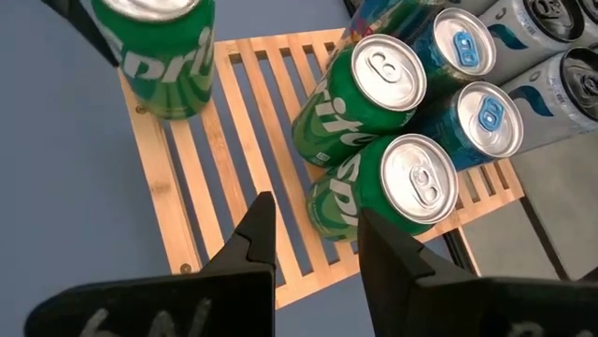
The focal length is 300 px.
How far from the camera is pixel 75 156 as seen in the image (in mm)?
370

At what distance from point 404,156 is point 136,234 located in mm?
338

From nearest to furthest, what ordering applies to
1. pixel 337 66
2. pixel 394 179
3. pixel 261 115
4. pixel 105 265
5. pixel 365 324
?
pixel 394 179
pixel 337 66
pixel 261 115
pixel 105 265
pixel 365 324

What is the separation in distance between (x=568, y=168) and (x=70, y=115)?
238.1 centimetres

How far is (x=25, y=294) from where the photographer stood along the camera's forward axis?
0.32 m

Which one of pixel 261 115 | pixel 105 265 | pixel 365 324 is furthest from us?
pixel 365 324

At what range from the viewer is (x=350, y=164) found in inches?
7.70

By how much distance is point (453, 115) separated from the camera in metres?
0.19

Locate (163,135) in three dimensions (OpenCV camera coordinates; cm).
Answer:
(-12.1, -3.0, 26.4)

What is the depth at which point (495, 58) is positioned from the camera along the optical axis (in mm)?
206

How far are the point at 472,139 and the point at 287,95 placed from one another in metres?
0.18

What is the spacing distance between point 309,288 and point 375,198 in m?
0.13

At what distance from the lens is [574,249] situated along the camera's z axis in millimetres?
1644

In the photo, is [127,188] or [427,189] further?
[127,188]

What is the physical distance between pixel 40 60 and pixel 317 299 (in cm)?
48.3

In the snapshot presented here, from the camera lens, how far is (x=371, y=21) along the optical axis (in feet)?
0.79

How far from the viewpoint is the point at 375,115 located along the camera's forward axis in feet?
0.61

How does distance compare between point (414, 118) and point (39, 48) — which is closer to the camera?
point (414, 118)

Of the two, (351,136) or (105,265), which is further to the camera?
(105,265)

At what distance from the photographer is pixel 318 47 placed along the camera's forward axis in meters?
0.33

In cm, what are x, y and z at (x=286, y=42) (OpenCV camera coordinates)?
(-1.7, -13.4, 32.0)

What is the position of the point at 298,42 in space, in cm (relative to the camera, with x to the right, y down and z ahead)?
(-0.4, -13.6, 32.5)

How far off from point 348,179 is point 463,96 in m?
0.09
